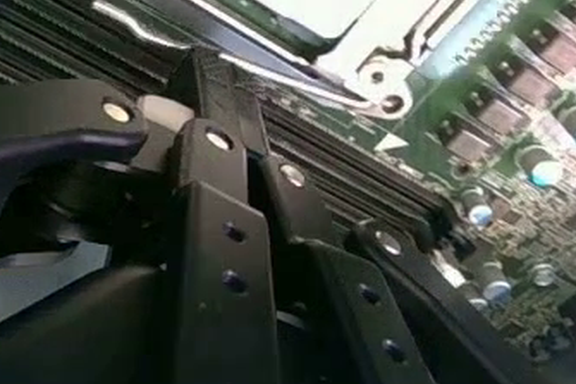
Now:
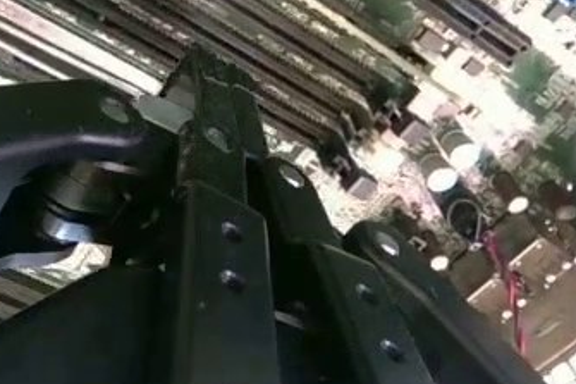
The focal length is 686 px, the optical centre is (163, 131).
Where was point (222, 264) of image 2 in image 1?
on the gripper
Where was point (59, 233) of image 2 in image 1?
moved
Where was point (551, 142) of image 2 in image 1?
out of view
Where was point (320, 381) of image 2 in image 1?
on the gripper
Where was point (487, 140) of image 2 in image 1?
out of view
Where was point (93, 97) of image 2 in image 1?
on the gripper
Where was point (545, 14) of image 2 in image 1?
out of view
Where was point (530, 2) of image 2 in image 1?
out of view
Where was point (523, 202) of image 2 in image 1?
out of view
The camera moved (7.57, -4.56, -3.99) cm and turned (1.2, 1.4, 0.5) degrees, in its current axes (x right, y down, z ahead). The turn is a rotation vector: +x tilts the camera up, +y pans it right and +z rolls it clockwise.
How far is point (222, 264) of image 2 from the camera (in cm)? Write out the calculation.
Same point in image 1: it moves with the camera, so can't triangulate
Estimated depth ≈ 8.4 cm
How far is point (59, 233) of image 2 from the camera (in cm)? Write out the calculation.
Same point in image 1: it moved, so can't triangulate
Estimated depth ≈ 10.6 cm
